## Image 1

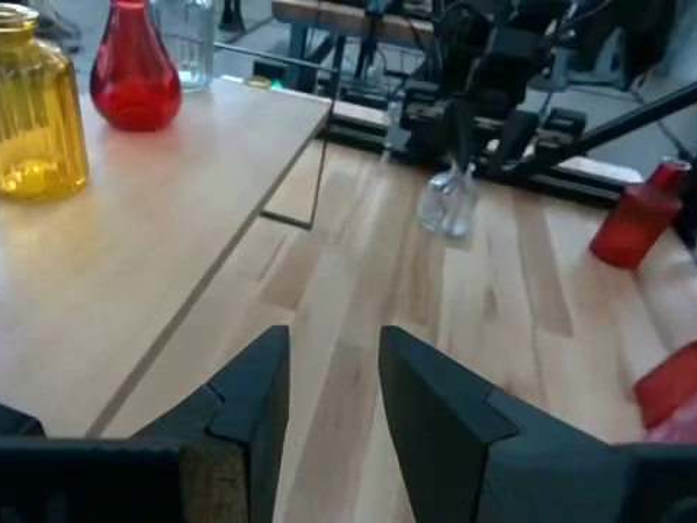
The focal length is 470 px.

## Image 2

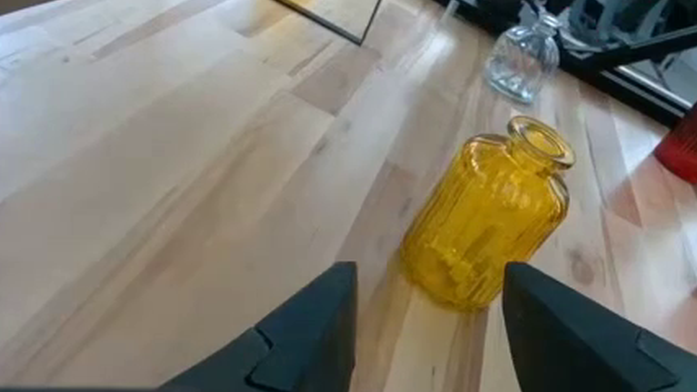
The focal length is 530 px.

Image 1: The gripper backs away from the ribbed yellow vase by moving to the right.
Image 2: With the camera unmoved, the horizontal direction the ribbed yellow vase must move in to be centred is left.
